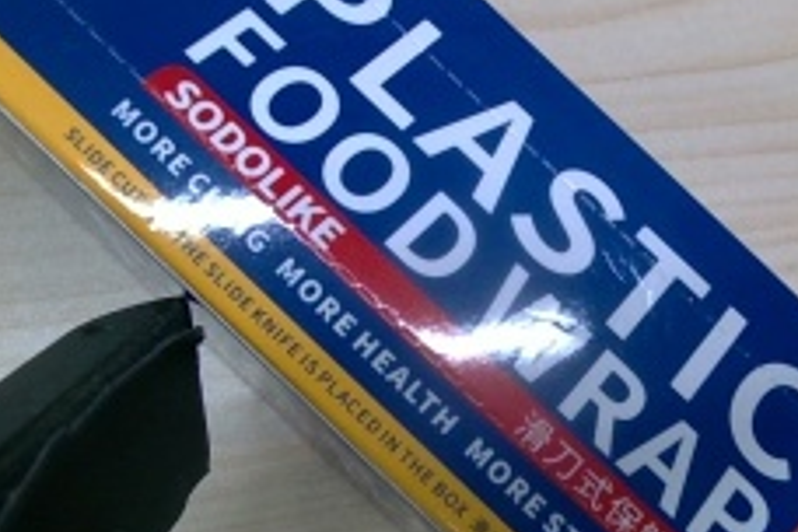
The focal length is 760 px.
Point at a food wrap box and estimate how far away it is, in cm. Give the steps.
Location: (586, 386)
Edge pixels: (280, 370), (562, 73)
Apparent size = √((562 − 280)² + (370 − 73)²) = 410 px
Physical size ≈ 5.0 cm
Distance = focal length × physical size / apparent size = 760 × 5.0 / 410 = 9.3 cm
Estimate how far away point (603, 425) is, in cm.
8.5
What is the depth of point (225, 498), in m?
0.121
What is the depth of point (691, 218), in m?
0.095
